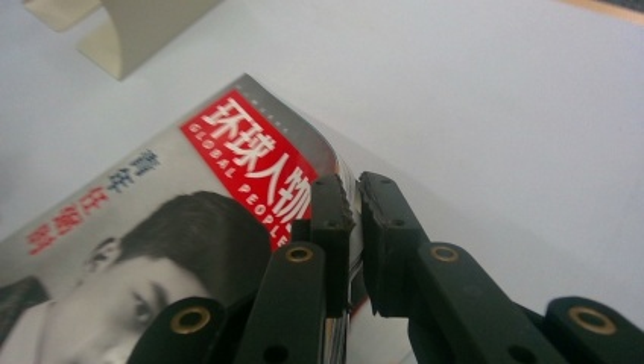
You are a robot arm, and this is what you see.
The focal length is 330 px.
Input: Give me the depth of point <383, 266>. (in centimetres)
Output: 7.7 centimetres
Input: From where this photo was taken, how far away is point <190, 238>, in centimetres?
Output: 19.8 centimetres
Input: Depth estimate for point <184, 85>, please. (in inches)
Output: 10.3 inches
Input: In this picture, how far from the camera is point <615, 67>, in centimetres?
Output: 21.0 centimetres
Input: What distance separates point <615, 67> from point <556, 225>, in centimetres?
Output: 12.3 centimetres
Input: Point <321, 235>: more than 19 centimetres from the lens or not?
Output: No
